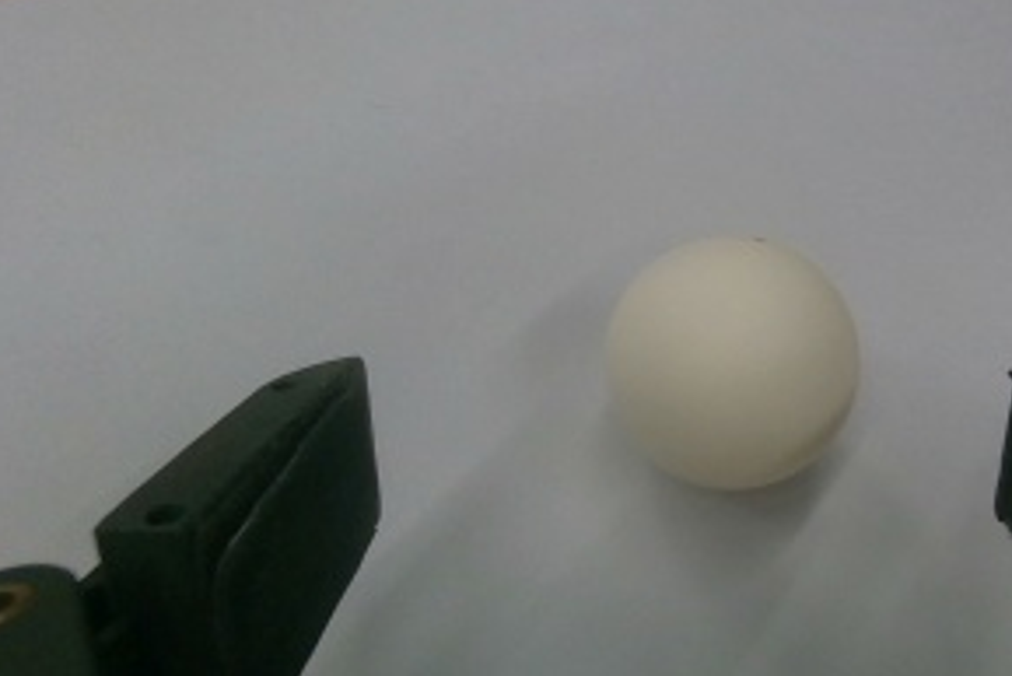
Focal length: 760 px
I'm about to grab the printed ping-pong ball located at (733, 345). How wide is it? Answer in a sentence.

The span of the printed ping-pong ball located at (733, 345) from edge to edge is 3.6 cm.

